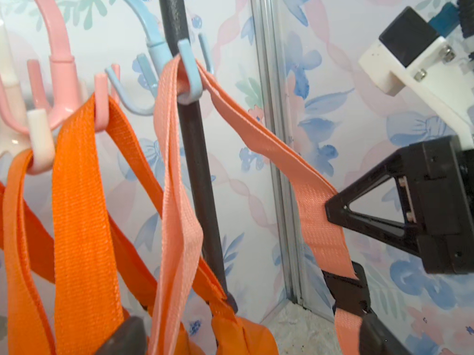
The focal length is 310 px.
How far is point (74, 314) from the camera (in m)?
0.131
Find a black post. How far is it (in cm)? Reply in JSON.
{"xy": [173, 6], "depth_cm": 20.2}
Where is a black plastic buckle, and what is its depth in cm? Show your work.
Pixel: (348, 289)
Edge pixels: (333, 296), (367, 286)
Size in the image = √((367 - 333)² + (296 - 286)²) = 35 px
Real size ≈ 3.1 cm
Distance = focal length · real size / size in the image = 310 · 3.1 / 35 = 27.5 cm
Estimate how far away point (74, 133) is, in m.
0.151
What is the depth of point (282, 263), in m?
0.717
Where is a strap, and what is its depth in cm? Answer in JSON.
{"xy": [32, 350], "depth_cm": 13.6}
